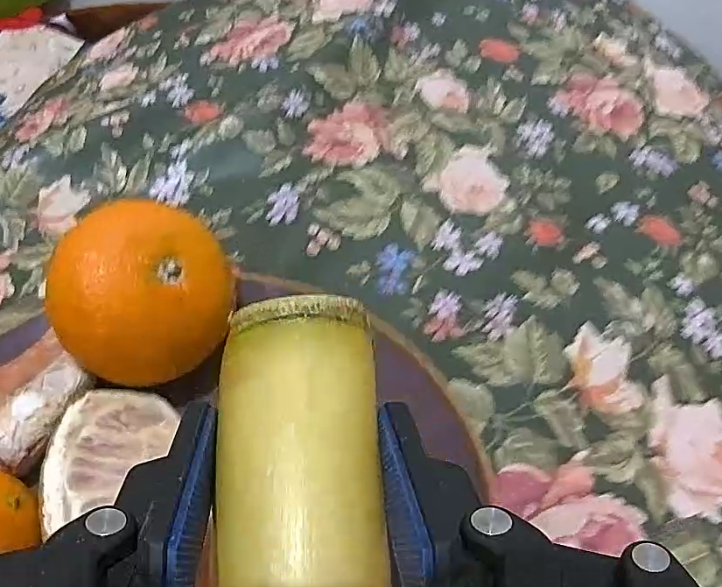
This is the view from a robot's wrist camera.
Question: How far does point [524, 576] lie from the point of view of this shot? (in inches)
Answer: around 2.7 in

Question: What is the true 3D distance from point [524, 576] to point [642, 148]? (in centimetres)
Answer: around 29.2 cm

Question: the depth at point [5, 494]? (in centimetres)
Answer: around 11.5 cm

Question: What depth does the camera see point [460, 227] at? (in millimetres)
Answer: around 248 mm

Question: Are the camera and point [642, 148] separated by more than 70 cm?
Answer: no

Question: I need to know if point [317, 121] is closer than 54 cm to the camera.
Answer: yes

